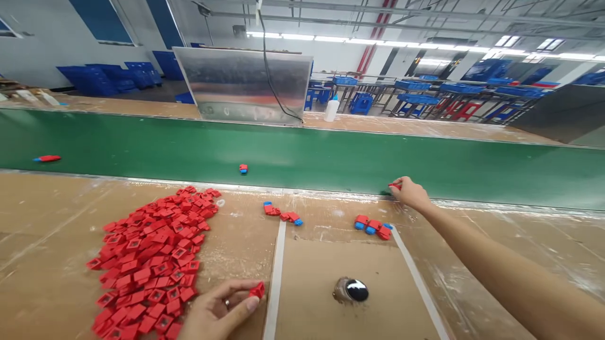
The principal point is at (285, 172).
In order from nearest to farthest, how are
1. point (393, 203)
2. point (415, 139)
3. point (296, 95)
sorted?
point (393, 203), point (296, 95), point (415, 139)

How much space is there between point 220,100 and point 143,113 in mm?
598

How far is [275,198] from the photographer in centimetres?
43.2

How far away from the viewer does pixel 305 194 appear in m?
0.453

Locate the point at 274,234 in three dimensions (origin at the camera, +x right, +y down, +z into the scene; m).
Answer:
(-0.025, 0.186, 0.343)

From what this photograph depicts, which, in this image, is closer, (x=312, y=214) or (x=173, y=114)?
(x=312, y=214)

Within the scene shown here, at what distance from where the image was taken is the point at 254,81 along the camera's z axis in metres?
0.710

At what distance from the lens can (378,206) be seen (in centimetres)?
43.1

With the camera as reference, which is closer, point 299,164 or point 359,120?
point 299,164

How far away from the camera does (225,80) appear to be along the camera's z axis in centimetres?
70.9

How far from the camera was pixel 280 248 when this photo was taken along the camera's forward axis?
1.051 ft

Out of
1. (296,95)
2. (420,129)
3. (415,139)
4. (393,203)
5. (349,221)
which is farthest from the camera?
(420,129)

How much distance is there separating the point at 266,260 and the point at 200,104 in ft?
3.250

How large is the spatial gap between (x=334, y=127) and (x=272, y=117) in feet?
1.236

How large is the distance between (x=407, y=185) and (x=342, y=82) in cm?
341.0

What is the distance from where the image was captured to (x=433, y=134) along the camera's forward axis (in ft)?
3.177

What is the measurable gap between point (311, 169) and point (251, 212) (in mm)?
652

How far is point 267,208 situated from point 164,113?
114.9 cm

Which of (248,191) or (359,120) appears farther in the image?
(359,120)

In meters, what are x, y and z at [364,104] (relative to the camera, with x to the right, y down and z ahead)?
(1.834, -2.103, 3.478)

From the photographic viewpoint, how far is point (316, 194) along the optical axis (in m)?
0.459

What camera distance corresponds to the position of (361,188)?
0.962 metres

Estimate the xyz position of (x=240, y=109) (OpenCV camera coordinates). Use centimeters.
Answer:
(-25.4, -47.4, 85.0)
